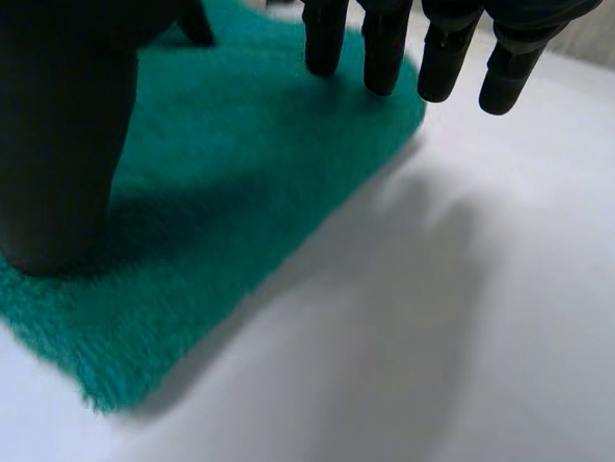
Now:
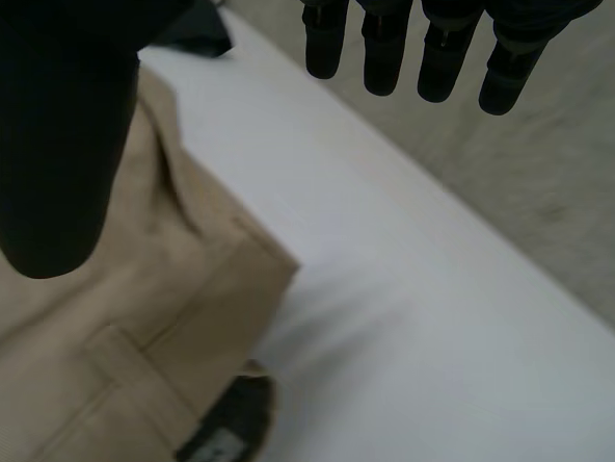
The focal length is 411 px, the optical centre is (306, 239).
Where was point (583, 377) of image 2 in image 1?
out of view
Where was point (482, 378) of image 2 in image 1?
out of view
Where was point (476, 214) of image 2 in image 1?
out of view
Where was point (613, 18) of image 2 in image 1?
out of view
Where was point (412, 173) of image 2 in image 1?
[568, 65]
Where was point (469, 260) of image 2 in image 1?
out of view
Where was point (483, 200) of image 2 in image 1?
out of view
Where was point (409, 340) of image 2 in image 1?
out of view
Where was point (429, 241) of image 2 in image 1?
out of view
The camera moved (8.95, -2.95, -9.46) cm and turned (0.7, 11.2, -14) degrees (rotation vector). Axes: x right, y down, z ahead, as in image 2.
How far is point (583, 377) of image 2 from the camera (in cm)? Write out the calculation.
In image 1: out of view, so can't triangulate
Depth ≈ 42.2 cm
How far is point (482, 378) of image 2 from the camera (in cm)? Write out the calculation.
In image 1: out of view, so can't triangulate
Depth ≈ 34.6 cm
